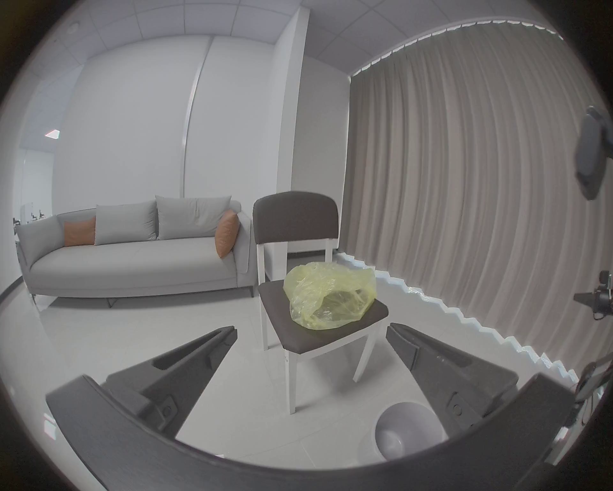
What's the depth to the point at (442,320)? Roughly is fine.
1.0 m
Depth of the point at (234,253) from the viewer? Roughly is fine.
1.1 m
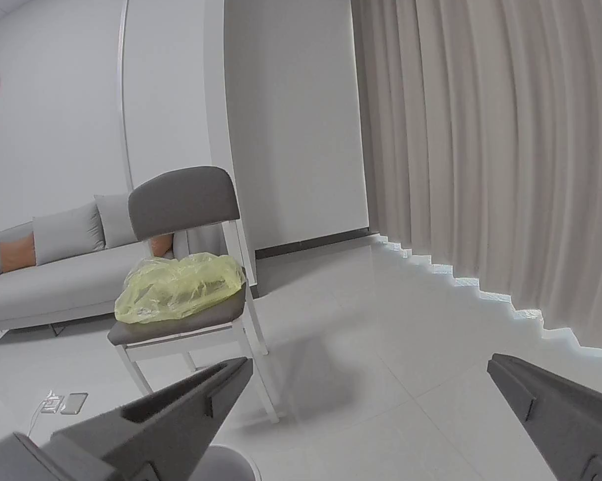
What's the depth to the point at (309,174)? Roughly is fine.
2.2 m
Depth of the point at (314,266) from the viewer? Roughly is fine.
2.0 m
